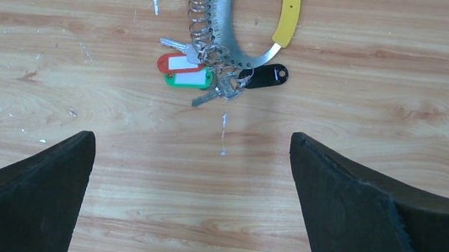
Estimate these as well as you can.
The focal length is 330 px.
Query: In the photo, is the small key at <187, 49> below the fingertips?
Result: No.
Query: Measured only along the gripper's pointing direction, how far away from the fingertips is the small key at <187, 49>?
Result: Roughly 17.3 centimetres.
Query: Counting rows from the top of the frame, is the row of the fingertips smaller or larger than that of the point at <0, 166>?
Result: Smaller.
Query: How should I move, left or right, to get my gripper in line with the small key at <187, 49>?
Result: Left!
